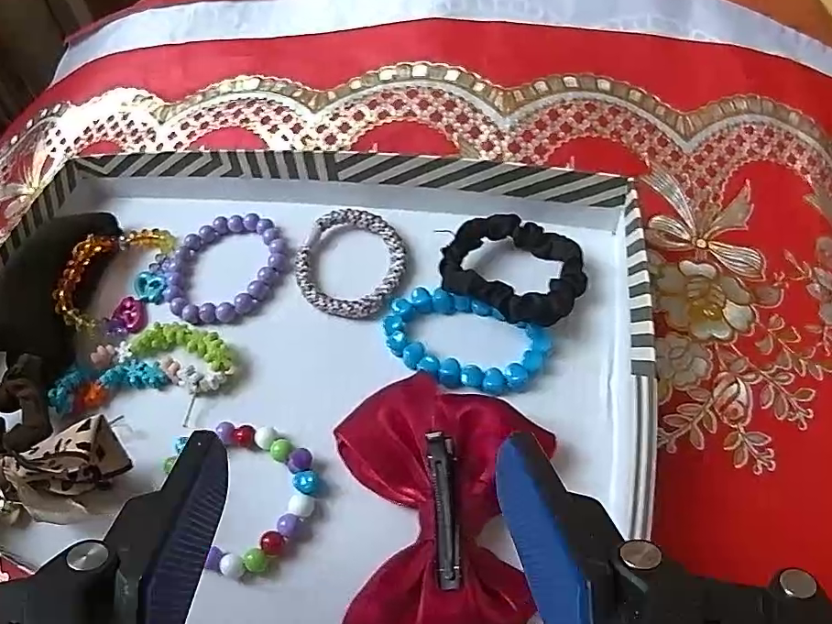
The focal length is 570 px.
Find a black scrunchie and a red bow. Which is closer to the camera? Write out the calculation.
Black scrunchie: pixel (549, 306), depth ≈ 22.7 cm
Red bow: pixel (401, 616), depth ≈ 16.5 cm
Depths: 16.5 < 22.7
Closer: red bow
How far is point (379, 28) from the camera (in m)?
0.327
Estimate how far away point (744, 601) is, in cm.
6.0
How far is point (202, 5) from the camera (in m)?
0.371
